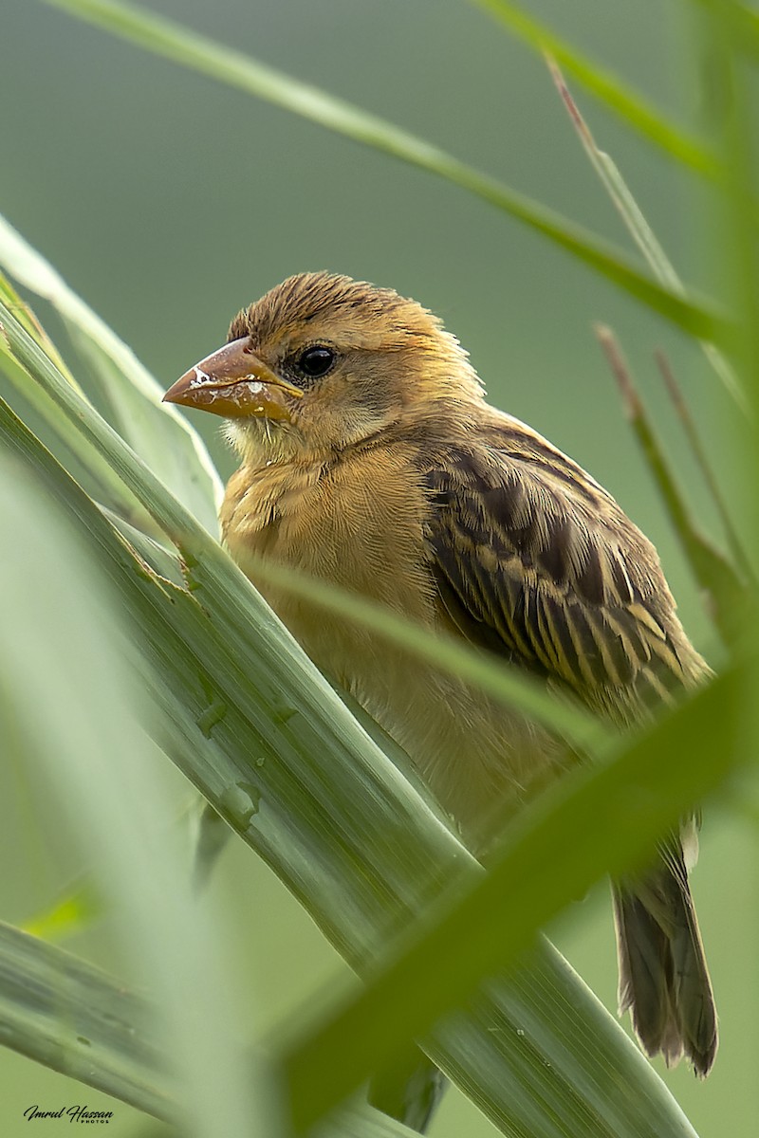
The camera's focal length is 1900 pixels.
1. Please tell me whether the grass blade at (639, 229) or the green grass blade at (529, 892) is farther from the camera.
The grass blade
